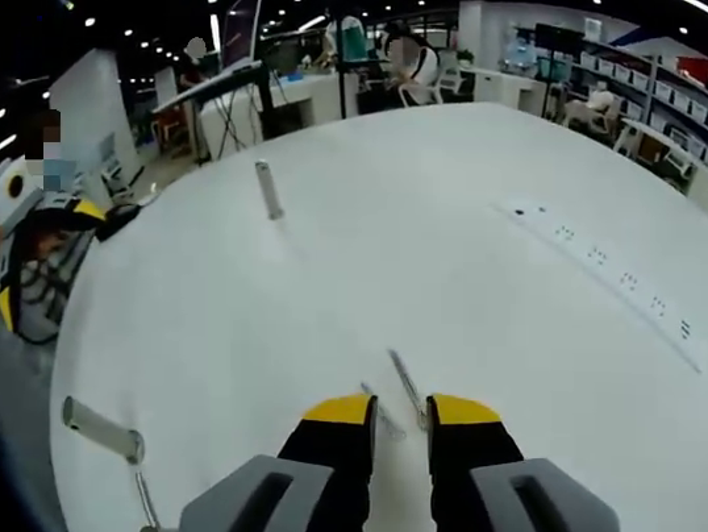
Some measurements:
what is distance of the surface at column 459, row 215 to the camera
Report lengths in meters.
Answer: 0.257 m.
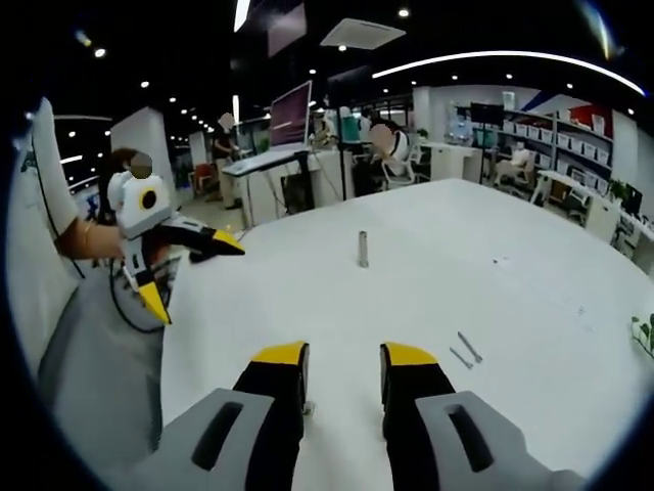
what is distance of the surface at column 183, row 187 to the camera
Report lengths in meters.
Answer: 4.207 m.
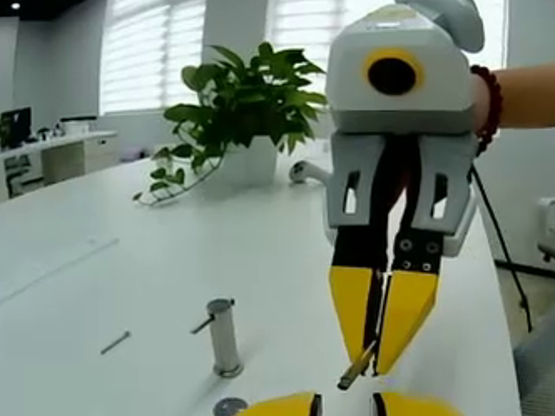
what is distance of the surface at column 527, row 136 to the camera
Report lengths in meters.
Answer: 1.831 m.
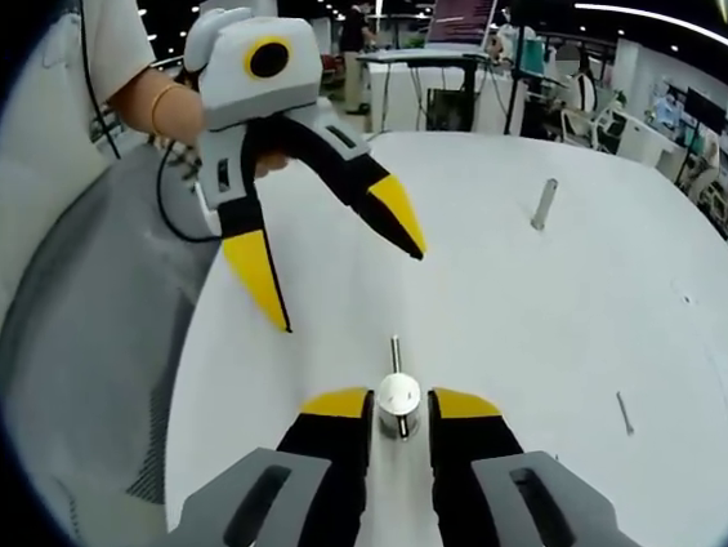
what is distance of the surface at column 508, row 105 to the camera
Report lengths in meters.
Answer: 1.467 m.
